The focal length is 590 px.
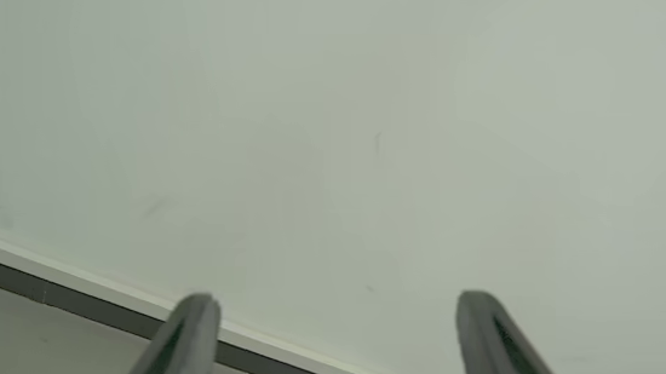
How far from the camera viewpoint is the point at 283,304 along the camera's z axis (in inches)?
29.29

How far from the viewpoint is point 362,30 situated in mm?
603

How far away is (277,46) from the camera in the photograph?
613mm

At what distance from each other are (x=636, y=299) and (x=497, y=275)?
0.180 m

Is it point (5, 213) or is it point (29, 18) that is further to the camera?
point (5, 213)

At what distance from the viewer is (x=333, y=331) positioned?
75.8 centimetres

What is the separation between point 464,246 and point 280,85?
28.3 centimetres

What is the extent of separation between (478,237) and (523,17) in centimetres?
24.4

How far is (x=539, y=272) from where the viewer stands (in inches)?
27.94

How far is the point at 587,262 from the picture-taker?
27.62 inches

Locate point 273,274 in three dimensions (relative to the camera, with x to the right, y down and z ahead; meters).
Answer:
(-0.074, 0.109, 0.725)

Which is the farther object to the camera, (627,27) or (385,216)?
(385,216)

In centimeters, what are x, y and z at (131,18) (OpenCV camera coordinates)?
(-20.0, -16.6, 60.6)

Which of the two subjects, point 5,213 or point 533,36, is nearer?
point 533,36

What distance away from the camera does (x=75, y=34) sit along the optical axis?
0.613m

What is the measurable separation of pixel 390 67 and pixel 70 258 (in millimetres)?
450

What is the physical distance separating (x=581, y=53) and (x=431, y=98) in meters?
0.152

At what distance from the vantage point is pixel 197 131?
65.2cm

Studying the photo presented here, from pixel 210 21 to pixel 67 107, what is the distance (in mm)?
187

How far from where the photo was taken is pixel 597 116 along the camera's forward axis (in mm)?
629

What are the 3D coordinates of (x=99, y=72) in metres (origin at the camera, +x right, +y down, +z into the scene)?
(-0.242, -0.119, 0.628)
